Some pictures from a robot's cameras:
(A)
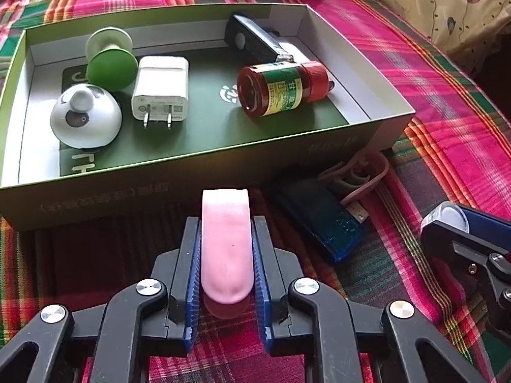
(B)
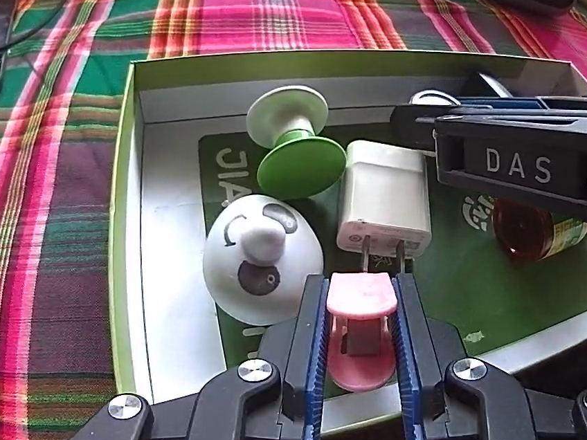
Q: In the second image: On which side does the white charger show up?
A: right
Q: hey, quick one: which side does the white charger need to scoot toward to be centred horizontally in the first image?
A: right
